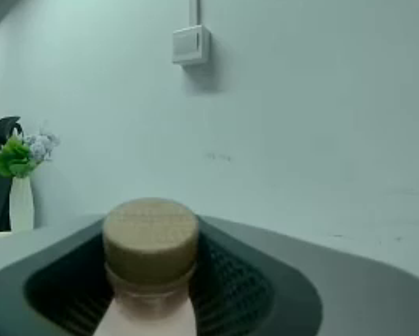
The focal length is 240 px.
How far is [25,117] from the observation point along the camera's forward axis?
44.77 inches

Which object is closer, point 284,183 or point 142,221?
point 142,221

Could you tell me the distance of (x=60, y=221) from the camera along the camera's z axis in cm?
97.2

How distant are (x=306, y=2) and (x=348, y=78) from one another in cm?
18.2

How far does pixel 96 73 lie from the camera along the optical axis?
2.486ft

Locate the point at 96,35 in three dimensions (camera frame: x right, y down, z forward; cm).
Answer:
(-42.6, -49.8, 74.5)

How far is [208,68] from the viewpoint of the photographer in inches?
21.48

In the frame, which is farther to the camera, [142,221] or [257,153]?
[257,153]

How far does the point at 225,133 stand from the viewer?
0.547 metres

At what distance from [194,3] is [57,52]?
32.26 inches

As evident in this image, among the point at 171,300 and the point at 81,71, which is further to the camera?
the point at 81,71

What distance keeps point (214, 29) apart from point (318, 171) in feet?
1.306

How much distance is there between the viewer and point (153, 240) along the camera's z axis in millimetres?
92

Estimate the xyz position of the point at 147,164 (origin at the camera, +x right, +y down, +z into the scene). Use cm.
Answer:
(-17.6, -0.5, 67.2)

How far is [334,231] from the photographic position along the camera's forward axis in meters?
0.461

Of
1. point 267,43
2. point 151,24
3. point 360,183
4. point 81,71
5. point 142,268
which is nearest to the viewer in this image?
point 142,268

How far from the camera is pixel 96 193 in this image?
80.7 centimetres

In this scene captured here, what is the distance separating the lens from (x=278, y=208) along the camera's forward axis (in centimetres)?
51.0

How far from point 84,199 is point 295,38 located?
87.5 centimetres

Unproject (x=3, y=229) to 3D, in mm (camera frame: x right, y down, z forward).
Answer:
(-946, 358, 906)

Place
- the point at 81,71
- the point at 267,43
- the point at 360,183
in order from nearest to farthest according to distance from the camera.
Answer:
the point at 360,183 → the point at 267,43 → the point at 81,71

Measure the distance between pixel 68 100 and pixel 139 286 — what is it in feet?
3.322

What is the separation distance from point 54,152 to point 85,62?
45.5 centimetres
